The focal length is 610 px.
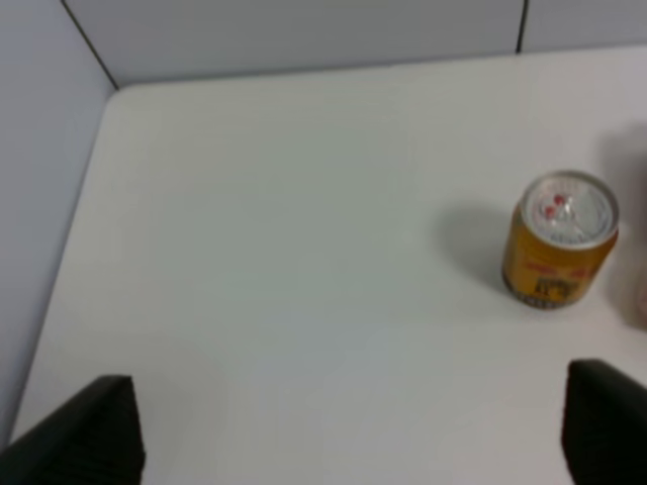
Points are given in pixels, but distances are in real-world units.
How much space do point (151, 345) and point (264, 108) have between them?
0.250 meters

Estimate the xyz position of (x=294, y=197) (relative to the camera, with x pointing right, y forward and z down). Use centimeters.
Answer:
(-2.4, 52.2, -3.4)

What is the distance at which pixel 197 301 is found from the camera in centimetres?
47.6

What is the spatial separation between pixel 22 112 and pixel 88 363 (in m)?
0.210

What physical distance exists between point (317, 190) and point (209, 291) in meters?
0.126

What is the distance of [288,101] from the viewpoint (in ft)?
1.927

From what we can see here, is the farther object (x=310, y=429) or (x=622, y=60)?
(x=622, y=60)

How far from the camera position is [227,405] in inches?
16.77

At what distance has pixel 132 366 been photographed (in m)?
0.451

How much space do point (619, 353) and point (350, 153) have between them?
0.866 feet

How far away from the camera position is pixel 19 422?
438 millimetres

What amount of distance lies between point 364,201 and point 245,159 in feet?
0.393

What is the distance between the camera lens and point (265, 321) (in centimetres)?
45.9

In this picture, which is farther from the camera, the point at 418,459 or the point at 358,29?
the point at 358,29

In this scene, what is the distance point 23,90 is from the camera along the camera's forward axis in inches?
19.74

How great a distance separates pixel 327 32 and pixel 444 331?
29.4 cm

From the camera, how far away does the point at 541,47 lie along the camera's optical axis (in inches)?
22.90

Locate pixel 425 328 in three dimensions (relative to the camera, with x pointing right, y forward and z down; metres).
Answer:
(0.073, 0.441, 0.066)

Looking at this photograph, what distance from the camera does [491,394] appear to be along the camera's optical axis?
0.409 meters

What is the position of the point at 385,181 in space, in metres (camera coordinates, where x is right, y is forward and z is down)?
(0.053, 0.521, -0.047)
